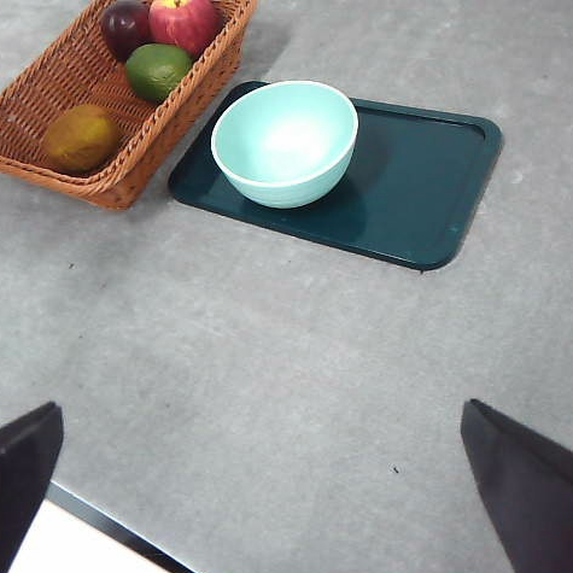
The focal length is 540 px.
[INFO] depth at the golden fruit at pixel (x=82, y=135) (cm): 50.1
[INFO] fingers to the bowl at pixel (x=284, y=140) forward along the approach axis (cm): 40.4
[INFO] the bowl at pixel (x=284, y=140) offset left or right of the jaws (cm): 2.0 to the right
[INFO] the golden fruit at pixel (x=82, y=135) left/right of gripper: left
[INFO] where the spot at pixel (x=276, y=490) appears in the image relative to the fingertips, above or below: below
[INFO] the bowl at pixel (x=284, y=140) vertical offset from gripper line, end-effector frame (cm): 1.8 up
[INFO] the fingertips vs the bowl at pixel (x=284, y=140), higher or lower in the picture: lower
